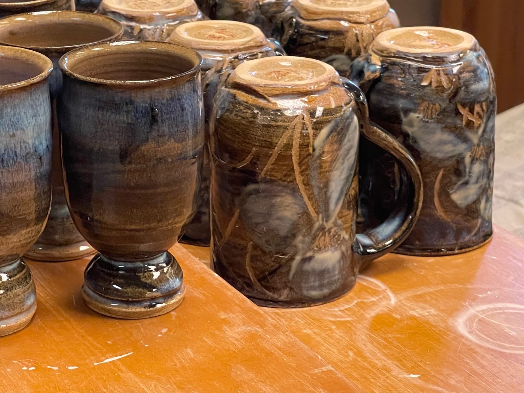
Along the viewing direction, how far away is the mug handle at (396,220)? The picture puts the mug handle at (396,220) at a depth of 85.8 centimeters.
Are the camera and the unglazed clay foot ring at (132,305) more than 30 centimeters apart? (yes/no) yes
Work out how far the spot at pixel (337,169) is from the camera's viewpoint. The picture puts the spot at pixel (337,169) at a depth of 78.7 centimeters.
